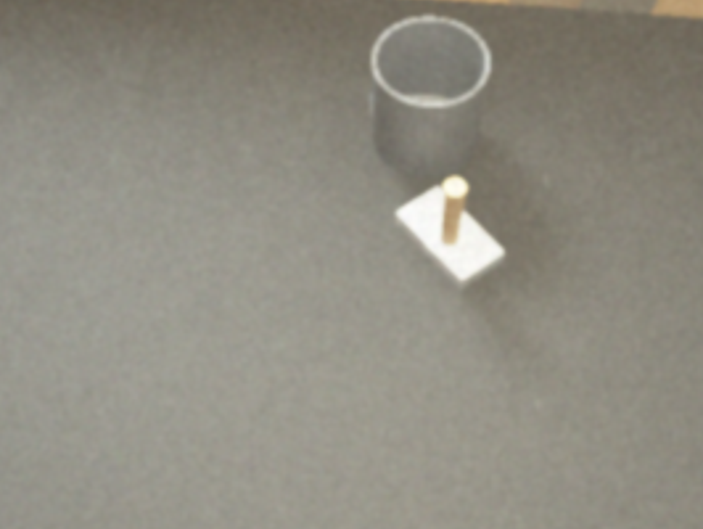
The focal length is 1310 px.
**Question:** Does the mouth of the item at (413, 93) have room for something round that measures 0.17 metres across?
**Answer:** No

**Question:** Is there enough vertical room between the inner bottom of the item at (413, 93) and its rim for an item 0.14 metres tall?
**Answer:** No

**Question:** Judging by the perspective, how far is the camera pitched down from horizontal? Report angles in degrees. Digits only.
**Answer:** 56

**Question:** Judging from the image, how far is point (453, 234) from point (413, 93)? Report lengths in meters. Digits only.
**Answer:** 0.17

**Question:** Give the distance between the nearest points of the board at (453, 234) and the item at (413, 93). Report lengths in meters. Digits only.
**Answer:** 0.02

